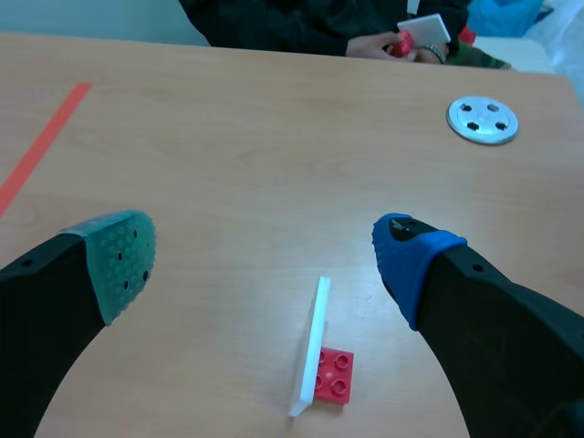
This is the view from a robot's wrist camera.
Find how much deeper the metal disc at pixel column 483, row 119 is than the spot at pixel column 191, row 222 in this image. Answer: Around 6.4 cm
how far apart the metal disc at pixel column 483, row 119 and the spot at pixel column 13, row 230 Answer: Around 48.3 cm
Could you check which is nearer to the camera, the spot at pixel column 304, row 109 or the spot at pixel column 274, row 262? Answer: The spot at pixel column 274, row 262
